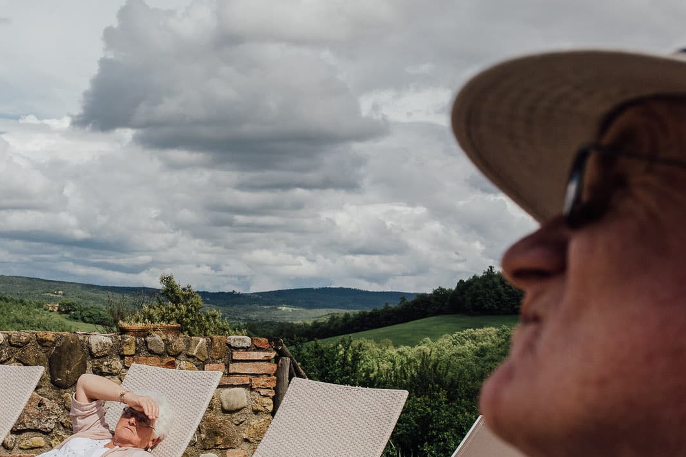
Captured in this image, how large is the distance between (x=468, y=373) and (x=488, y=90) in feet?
29.8

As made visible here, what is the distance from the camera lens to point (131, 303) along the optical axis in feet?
34.6

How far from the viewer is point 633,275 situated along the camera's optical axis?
679 millimetres

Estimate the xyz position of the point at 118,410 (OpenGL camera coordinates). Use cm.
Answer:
(-127, -103, -556)

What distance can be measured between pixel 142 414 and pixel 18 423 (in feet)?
6.50

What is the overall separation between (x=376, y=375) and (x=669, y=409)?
8.74 meters

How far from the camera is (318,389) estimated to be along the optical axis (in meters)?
5.14

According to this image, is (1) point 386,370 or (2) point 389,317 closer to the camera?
(1) point 386,370

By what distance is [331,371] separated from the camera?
9030mm

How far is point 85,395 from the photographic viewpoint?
5.46 meters

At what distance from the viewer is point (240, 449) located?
7241 mm

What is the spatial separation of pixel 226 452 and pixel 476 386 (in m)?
2.83

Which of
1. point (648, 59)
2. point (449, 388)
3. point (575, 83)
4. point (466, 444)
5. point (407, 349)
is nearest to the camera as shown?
point (648, 59)

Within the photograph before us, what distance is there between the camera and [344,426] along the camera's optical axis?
4.85 meters

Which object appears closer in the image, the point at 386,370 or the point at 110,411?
the point at 110,411

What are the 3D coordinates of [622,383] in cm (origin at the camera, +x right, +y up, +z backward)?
(17, -10, -65)

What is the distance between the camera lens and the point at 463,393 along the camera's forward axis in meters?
8.89

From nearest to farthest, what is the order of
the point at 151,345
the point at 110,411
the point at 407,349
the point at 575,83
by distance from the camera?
the point at 575,83
the point at 110,411
the point at 151,345
the point at 407,349

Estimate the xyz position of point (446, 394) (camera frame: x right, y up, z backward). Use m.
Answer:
(0.90, -1.45, -8.88)

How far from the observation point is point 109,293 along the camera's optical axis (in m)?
10.2

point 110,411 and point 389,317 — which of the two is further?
point 389,317

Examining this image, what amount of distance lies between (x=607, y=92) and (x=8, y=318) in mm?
23544

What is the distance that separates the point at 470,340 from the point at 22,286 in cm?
2610
